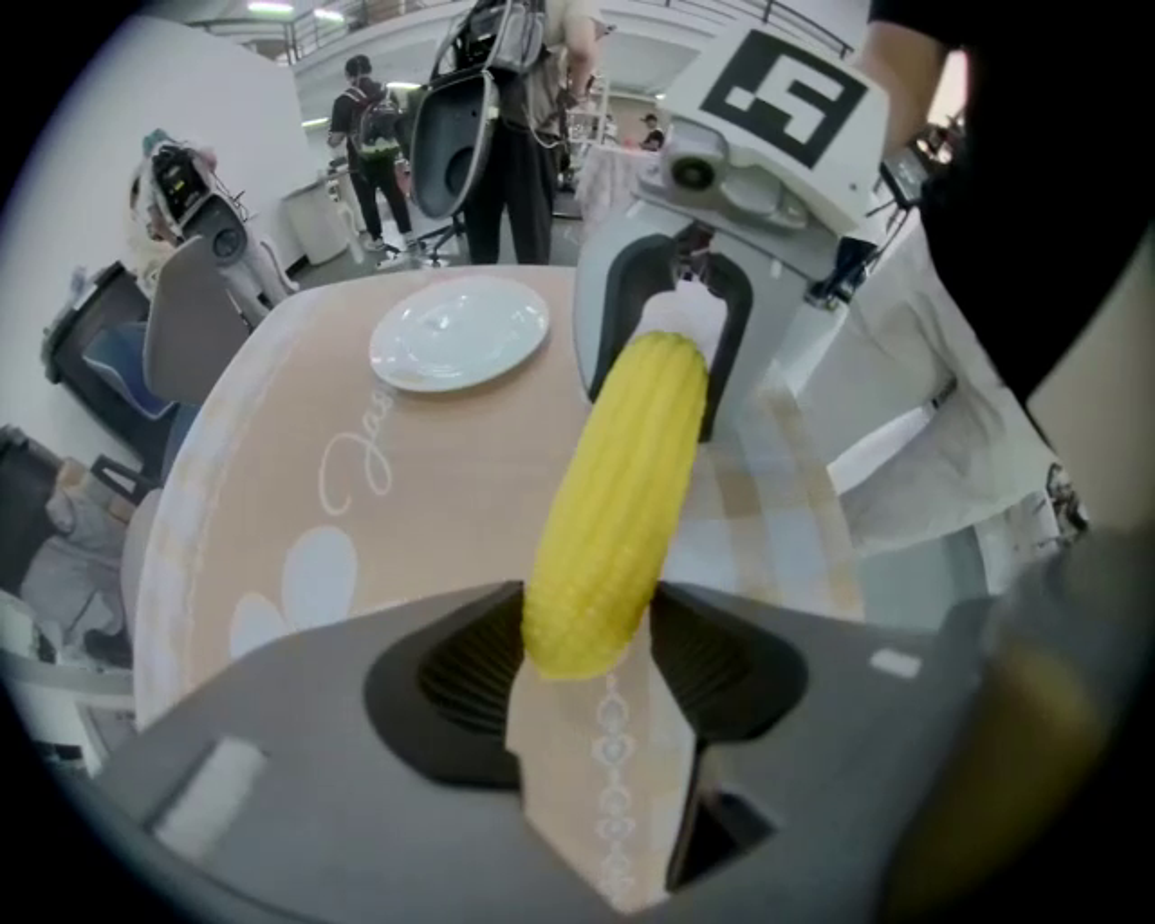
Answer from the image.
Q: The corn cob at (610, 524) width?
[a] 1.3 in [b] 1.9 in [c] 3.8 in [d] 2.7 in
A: [b]
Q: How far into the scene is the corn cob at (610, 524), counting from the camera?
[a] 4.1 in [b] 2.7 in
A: [a]
